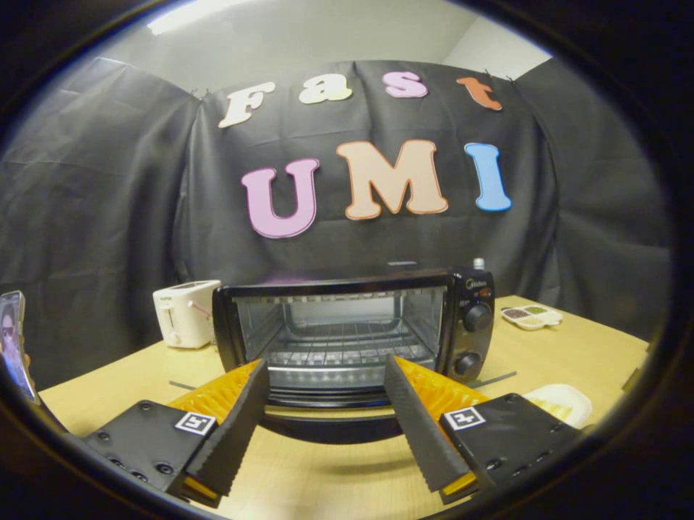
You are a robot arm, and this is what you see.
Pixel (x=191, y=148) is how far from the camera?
about 82.0 cm
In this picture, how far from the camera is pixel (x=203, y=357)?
about 41.1 cm
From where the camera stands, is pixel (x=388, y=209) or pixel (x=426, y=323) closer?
pixel (x=426, y=323)
